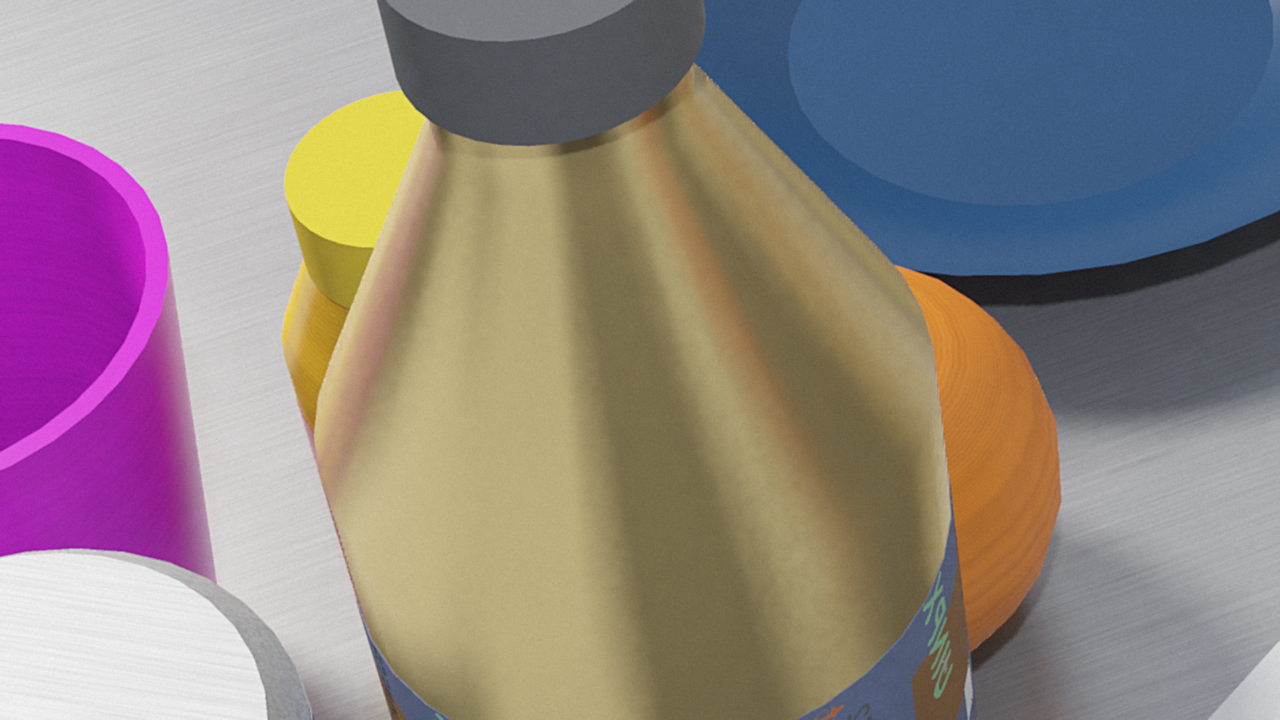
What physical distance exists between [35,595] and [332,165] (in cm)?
10.3

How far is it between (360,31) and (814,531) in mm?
305

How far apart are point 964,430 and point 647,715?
14.0cm

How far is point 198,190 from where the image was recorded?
635 millimetres

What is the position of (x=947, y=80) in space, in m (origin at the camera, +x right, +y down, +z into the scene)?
(0.051, -0.047, 0.622)

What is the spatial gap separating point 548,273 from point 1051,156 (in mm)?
264

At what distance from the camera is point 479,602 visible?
370 millimetres

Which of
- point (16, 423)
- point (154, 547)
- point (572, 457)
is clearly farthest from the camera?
point (16, 423)

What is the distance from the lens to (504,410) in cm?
36.1

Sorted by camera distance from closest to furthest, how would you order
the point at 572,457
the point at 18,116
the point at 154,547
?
the point at 572,457 → the point at 154,547 → the point at 18,116

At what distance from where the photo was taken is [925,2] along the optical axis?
0.636m

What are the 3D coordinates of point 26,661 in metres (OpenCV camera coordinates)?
(-0.067, 0.033, 0.405)

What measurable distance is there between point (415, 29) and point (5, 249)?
0.676 feet

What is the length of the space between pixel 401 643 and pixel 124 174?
0.468ft

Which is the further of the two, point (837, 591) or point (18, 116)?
point (18, 116)

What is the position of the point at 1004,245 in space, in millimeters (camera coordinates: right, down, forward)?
(56, -18, 577)

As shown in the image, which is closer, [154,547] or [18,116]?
[154,547]

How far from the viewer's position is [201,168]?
0.639 metres

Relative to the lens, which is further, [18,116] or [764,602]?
[18,116]

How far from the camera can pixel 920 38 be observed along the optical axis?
24.81 inches

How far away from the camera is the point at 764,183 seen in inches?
14.38

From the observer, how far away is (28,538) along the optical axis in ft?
1.599

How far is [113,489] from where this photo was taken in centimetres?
49.3
